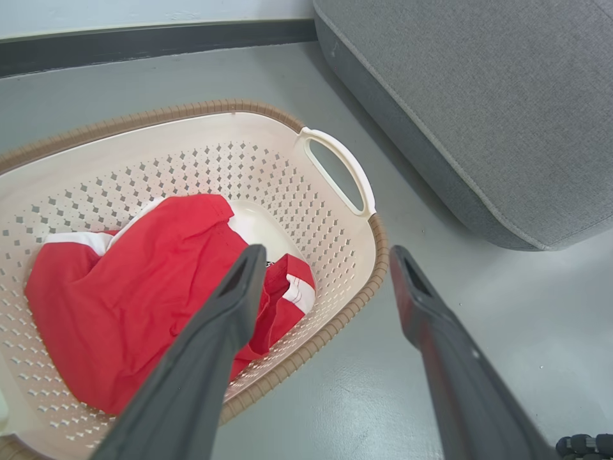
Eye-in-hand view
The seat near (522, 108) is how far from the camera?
32.8 cm.
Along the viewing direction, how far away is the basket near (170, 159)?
31.0 cm.
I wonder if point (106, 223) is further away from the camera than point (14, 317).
Yes.
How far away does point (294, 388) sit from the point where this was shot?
33.9 cm.
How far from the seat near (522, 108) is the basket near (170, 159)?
37.8 cm.
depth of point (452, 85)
37.7 cm.
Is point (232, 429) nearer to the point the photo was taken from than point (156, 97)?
Yes.
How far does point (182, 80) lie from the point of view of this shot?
49.1 cm.
